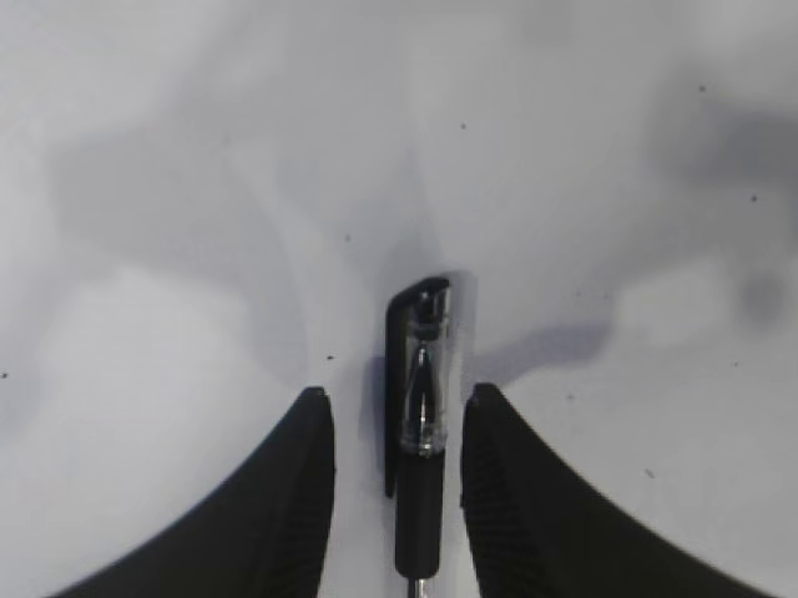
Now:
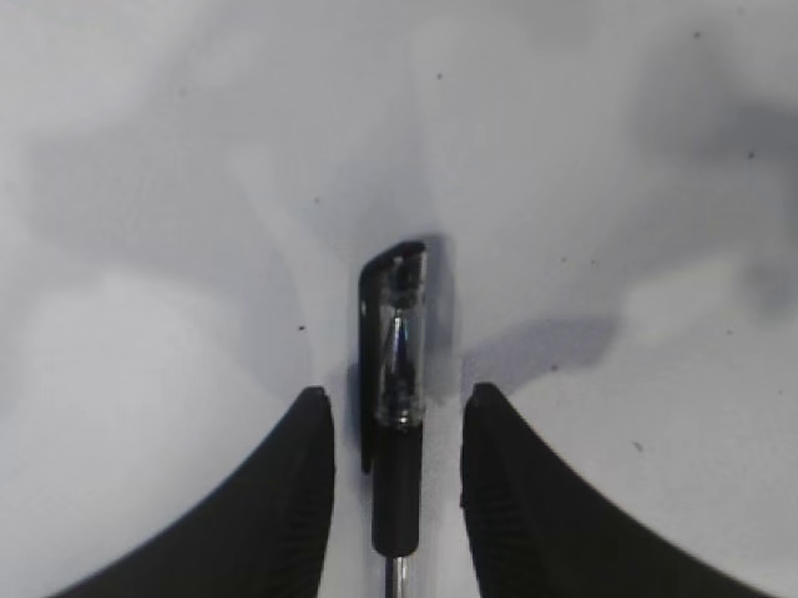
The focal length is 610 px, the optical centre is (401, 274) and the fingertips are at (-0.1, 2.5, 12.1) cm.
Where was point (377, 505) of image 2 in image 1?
[399, 528]
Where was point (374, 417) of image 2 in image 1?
[399, 443]
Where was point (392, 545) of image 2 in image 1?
[413, 567]
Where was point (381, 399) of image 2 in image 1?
[405, 426]
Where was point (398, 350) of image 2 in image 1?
[421, 376]
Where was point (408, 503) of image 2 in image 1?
[429, 526]
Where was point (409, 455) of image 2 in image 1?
[431, 480]
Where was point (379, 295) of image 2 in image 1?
[405, 327]
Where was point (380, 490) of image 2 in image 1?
[403, 513]
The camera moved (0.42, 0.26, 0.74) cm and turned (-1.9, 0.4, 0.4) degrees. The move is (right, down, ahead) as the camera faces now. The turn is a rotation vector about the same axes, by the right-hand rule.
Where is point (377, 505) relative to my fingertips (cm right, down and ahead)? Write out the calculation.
Match in image 1: (399, 528)
Lens distortion: small
With the camera's turn undone = (399, 528) rotated by (1.9, -0.4, -0.4) degrees = (396, 505)
Shift in x = 396 − 377 = 19 px
Pixels from centre = 396 − 401 = -5 px
Depth = (focal length × move right − pixels from centre × move ahead) / shift = (610 × 0.42 − (-5) × 0.74) / 19 = (256.2 − (-3.7)) / 19 = 259.9 / 19 = 13.7 cm
Right of the camera = (x − centre x) × depth / focal length = (377 − 401) × 13.7 / 610 = -0.5 cm
Down from the camera = (y − centre y) × depth / focal length = (505 − 274) × 13.7 / 610 = 5.2 cm
Offset = (right, down, depth) − fingertips = (-0.5, 5.2, 13.7) − (-0.1, 2.5, 12.1) = (-0.4, 2.7, 1.6) cm
Between the fingers? no
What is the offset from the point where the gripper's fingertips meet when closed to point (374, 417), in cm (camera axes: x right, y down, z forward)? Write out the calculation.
Match in image 1: (399, 443)
Lens distortion: small
With the camera's turn undone = (399, 443) rotated by (1.9, -0.4, -0.4) degrees = (396, 421)
Shift in x = 396 − 374 = 22 px
Pixels from centre = 396 − 401 = -5 px
Depth = (focal length × move right − pixels from centre × move ahead) / shift = (610 × 0.42 − (-5) × 0.74) / 22 = (256.2 − (-3.7)) / 22 = 259.9 / 22 = 11.8 cm
Right of the camera = (x − centre x) × depth / focal length = (374 − 401) × 11.8 / 610 = -0.5 cm
Down from the camera = (y − centre y) × depth / focal length = (417 − 274) × 11.8 / 610 = 2.8 cm
Offset = (right, down, depth) − fingertips = (-0.5, 2.8, 11.8) − (-0.1, 2.5, 12.1) = (-0.4, 0.3, -0.3) cm
Between the fingers? yes
